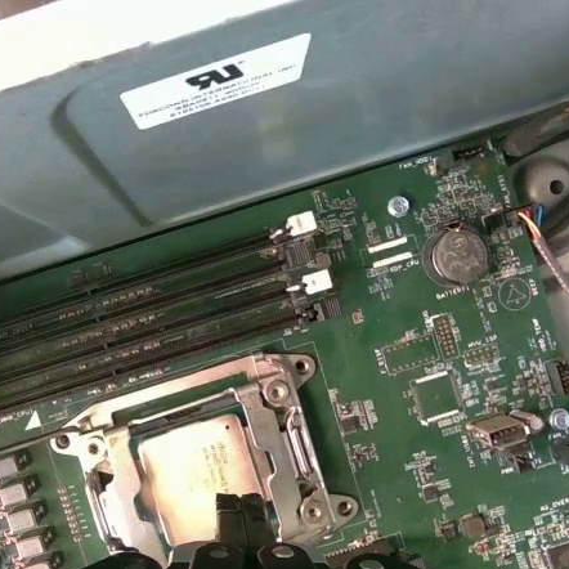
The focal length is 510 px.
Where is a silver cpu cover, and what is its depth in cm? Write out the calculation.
Pixel: (157, 456)
Opposite edges: (91, 503), (309, 438)
Size in pixels = √((309 - 91)² + (503 - 438)²) = 227 px
Physical size ≈ 8.3 cm
Depth = focal length × physical size / size in pixels = 510 × 8.3 / 227 = 18.6 cm
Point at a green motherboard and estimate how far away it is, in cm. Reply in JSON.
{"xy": [381, 289], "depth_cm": 19.0}
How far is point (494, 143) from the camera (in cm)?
18.8
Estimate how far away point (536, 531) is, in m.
0.192
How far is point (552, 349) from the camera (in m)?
0.191
